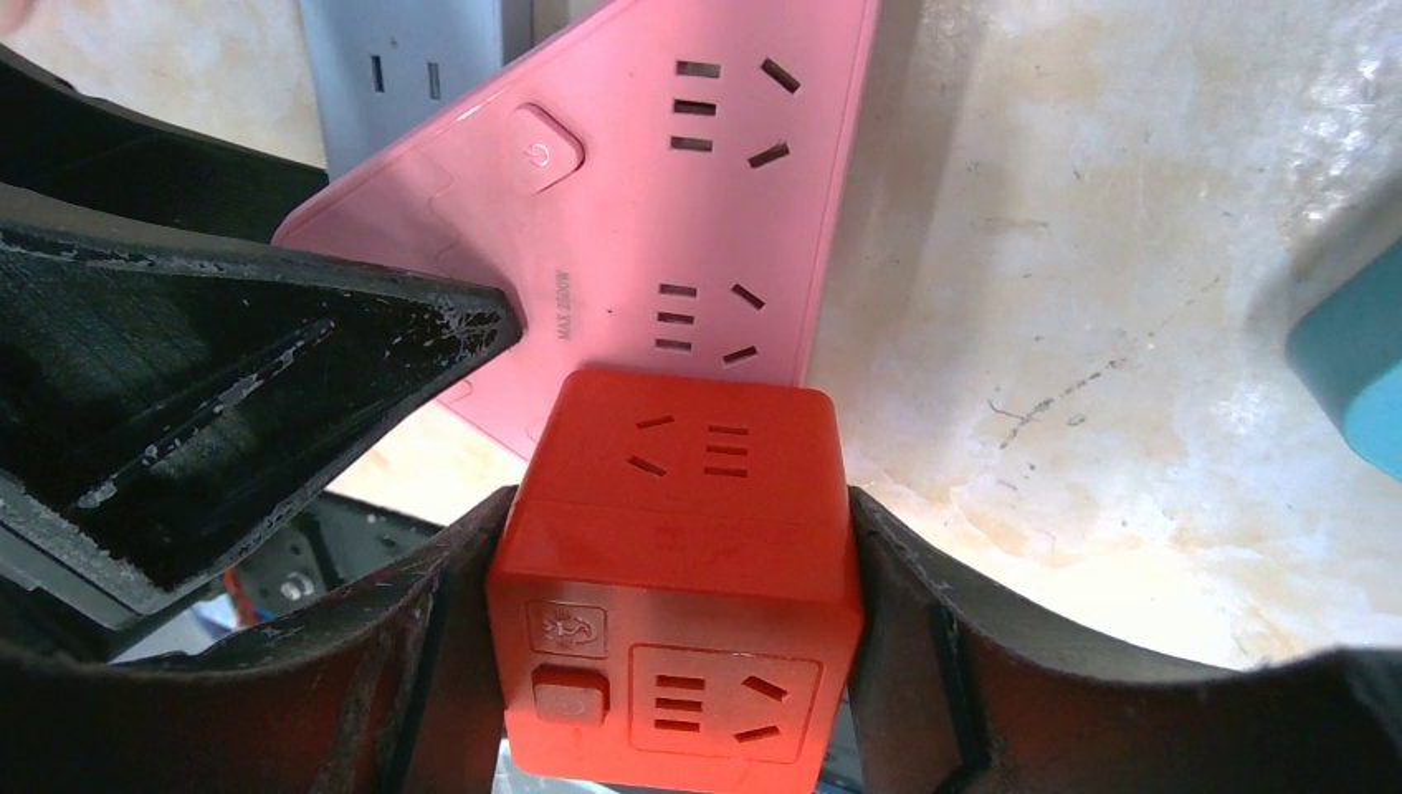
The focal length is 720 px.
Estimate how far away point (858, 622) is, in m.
0.11
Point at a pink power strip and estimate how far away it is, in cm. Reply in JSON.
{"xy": [615, 189], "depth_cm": 13.3}
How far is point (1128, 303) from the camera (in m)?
0.15
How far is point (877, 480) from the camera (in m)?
0.19
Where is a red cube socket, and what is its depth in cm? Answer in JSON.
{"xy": [673, 588], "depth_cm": 10.6}
